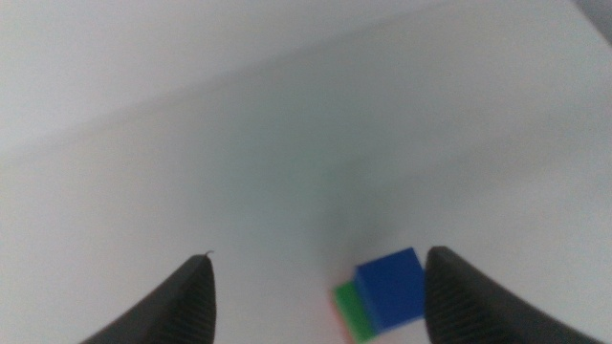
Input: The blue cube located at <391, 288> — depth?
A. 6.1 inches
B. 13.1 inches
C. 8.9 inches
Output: B. 13.1 inches
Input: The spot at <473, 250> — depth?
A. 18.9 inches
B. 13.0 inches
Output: A. 18.9 inches
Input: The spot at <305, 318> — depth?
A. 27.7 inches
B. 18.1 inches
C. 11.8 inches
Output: B. 18.1 inches
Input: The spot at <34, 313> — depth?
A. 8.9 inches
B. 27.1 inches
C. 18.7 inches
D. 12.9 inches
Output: C. 18.7 inches
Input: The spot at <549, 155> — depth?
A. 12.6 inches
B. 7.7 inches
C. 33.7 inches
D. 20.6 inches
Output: D. 20.6 inches
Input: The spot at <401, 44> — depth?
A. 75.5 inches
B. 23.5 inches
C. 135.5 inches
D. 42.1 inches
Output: B. 23.5 inches
